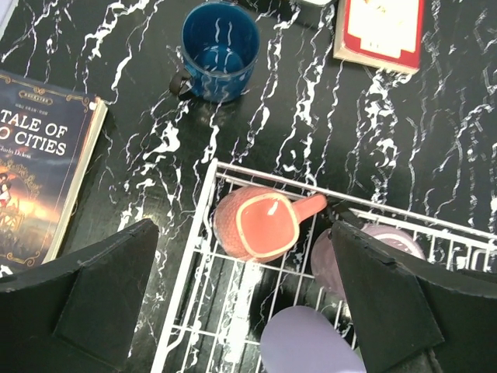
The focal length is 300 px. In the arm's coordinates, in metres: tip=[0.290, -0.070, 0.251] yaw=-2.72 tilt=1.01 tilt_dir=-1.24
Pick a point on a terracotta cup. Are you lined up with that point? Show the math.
Terracotta cup: pixel (260, 225)
Spot straight below the gripper: (228, 229)
Offset right in the image ~ 0.026 m
Offset up in the image ~ 0.004 m
Image right, in the arm's axes = (cos(yaw), sin(yaw)) = (cos(-2.72), sin(-2.72)) = (-0.912, -0.409)
Image up, in the arm's axes = (-sin(yaw), cos(yaw)) = (0.409, -0.912)
Move = offset right * image right + offset up * image up = 0.026 * (-0.912, -0.409) + 0.004 * (0.409, -0.912) = (-0.022, -0.014) m
Goal = tip + move = (0.290, -0.070) + (-0.022, -0.014) = (0.268, -0.084) m
Distance to move = sqrt((-0.022)**2 + (-0.014)**2) = 0.026 m
Lined up (within 0.02 m)? 0.026 >= 0.02, so no
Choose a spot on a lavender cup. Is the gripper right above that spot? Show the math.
Lavender cup: pixel (307, 342)
Spot straight below the gripper: (228, 229)
Offset right in the image ~ 0.080 m
Offset up in the image ~ -0.104 m
Image right, in the arm's axes = (cos(yaw), sin(yaw)) = (cos(-2.72), sin(-2.72)) = (-0.912, -0.409)
Image up, in the arm's axes = (-sin(yaw), cos(yaw)) = (0.409, -0.912)
Move = offset right * image right + offset up * image up = 0.080 * (-0.912, -0.409) + (-0.104) * (0.409, -0.912) = (-0.115, 0.062) m
Goal = tip + move = (0.290, -0.070) + (-0.115, 0.062) = (0.175, -0.008) m
Distance to move = sqrt((-0.115)**2 + 0.062**2) = 0.131 m
Lined up (within 0.02 m)? 0.131 >= 0.02, so no
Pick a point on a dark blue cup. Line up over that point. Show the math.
Dark blue cup: pixel (220, 48)
Spot straight below the gripper: (228, 229)
Offset right in the image ~ -0.006 m
Offset up in the image ~ 0.236 m
Image right, in the arm's axes = (cos(yaw), sin(yaw)) = (cos(-2.72), sin(-2.72)) = (-0.912, -0.409)
Image up, in the arm's axes = (-sin(yaw), cos(yaw)) = (0.409, -0.912)
Move = offset right * image right + offset up * image up = -0.006 * (-0.912, -0.409) + 0.236 * (0.409, -0.912) = (0.102, -0.213) m
Goal = tip + move = (0.290, -0.070) + (0.102, -0.213) = (0.392, -0.283) m
Distance to move = sqrt(0.102**2 + (-0.213)**2) = 0.236 m
Already lined up (within 0.02 m)? 0.236 >= 0.02, so no
